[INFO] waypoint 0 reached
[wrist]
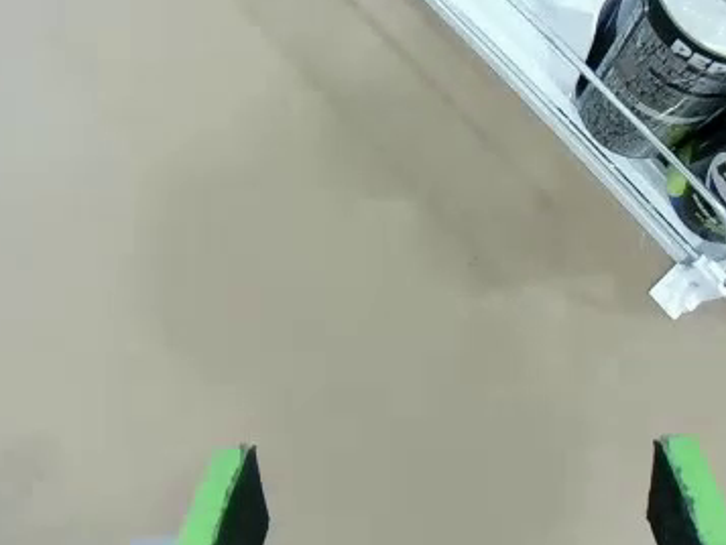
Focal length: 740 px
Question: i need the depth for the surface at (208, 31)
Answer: approximately 323 mm

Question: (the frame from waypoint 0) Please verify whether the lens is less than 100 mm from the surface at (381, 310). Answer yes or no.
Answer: no

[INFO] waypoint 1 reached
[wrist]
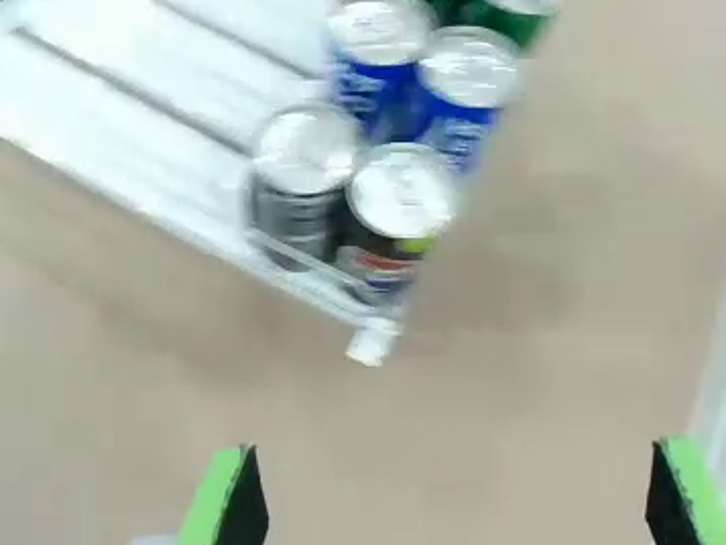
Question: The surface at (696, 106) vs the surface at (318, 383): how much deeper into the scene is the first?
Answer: approximately 114 mm

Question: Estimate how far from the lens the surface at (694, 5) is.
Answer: approximately 600 mm

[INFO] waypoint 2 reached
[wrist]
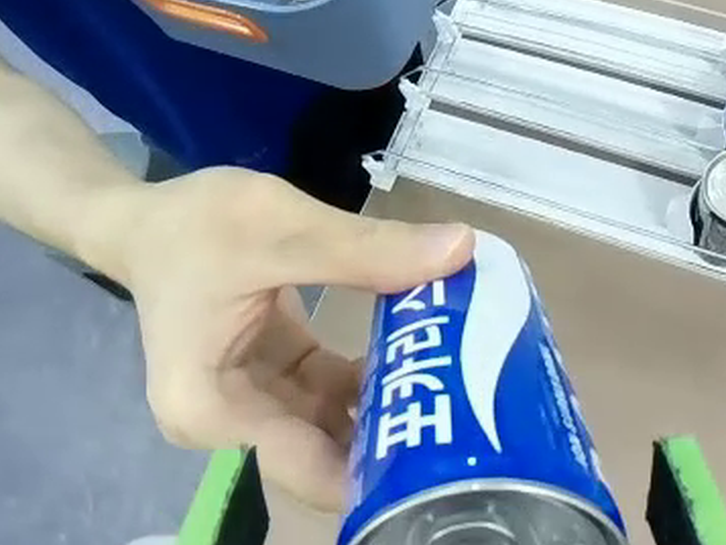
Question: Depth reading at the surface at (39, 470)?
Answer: approximately 1762 mm

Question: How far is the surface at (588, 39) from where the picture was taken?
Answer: approximately 601 mm

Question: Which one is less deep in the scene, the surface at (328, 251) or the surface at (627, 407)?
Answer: the surface at (328, 251)

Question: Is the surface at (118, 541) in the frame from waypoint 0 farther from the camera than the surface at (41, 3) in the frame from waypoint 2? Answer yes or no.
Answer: no

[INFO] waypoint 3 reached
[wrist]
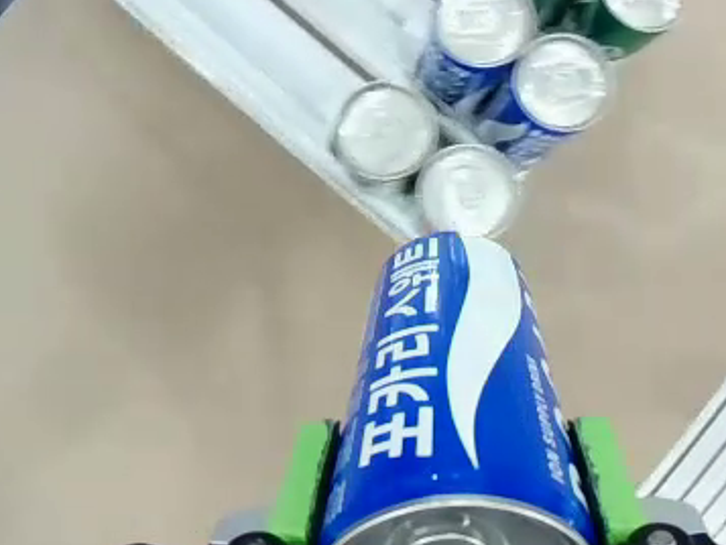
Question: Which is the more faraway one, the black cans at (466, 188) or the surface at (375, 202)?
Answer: the surface at (375, 202)

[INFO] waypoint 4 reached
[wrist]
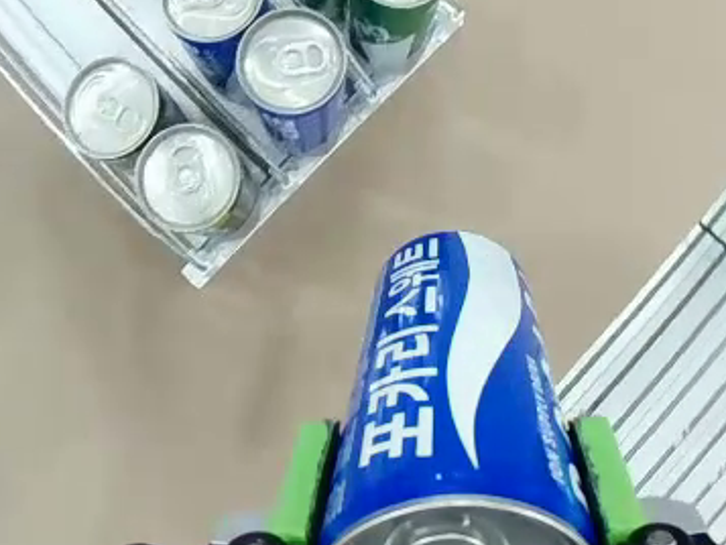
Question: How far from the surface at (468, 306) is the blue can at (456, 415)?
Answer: approximately 42 mm

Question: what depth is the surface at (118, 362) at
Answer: approximately 473 mm

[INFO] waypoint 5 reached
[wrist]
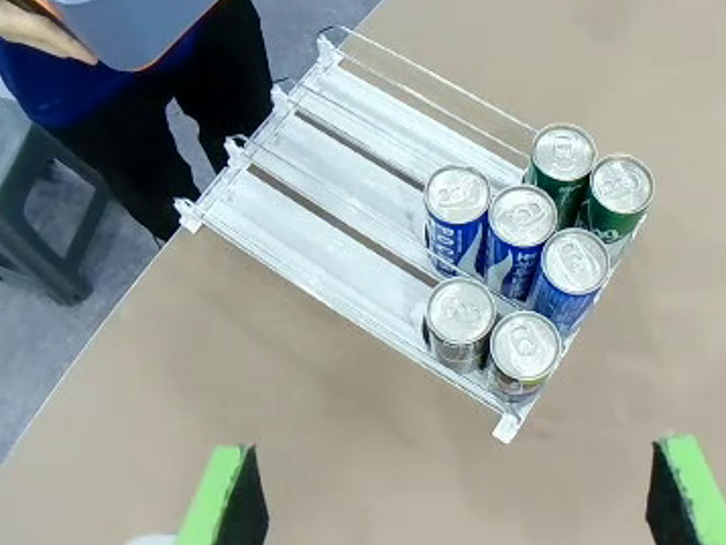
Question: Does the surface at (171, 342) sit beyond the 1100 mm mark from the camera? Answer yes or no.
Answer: no

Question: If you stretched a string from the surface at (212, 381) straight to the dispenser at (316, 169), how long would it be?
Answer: approximately 229 mm

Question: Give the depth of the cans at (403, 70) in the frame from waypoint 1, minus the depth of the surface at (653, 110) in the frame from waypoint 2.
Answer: -202 mm

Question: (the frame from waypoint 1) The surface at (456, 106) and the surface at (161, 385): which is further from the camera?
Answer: the surface at (161, 385)

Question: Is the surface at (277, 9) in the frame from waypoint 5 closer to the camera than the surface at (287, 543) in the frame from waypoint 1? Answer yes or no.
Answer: no

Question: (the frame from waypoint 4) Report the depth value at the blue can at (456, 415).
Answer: approximately 122 mm

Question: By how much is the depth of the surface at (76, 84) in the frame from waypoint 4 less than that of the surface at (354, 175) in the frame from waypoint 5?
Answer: 366 mm

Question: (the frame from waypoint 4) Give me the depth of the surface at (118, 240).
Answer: approximately 472 mm

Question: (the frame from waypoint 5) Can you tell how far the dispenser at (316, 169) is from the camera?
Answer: approximately 721 mm

